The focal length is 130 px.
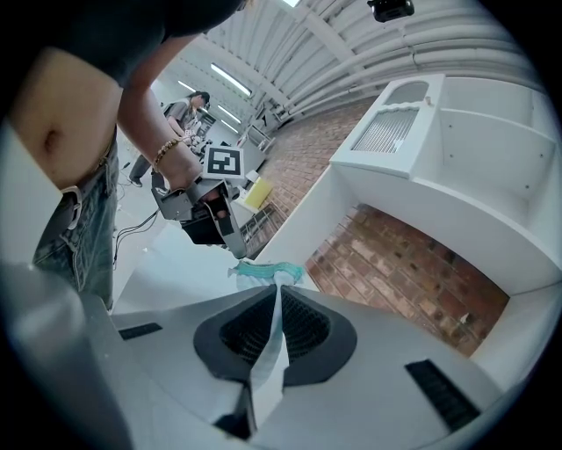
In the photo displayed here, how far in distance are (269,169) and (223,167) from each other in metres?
2.052

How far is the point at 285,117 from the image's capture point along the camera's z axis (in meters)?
2.566

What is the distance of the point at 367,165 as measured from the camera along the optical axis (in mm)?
314

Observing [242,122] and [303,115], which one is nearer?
[303,115]

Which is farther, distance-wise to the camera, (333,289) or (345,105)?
(345,105)

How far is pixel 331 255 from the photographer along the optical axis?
2.063ft

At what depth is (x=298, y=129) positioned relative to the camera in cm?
206.3

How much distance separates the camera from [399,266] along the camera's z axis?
0.380 metres

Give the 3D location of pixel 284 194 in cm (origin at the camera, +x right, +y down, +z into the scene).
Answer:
(3.6, -27.4, 129.6)

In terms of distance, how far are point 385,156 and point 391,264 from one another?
389mm

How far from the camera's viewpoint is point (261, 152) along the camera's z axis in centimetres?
237.3

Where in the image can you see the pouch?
(262, 271)

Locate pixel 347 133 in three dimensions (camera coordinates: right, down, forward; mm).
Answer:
(595, -793, 976)

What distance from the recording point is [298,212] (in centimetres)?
50.2

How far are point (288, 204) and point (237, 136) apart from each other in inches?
157.72

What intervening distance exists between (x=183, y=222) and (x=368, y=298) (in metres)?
0.625

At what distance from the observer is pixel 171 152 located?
0.155 m

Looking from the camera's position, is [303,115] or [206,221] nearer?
[206,221]
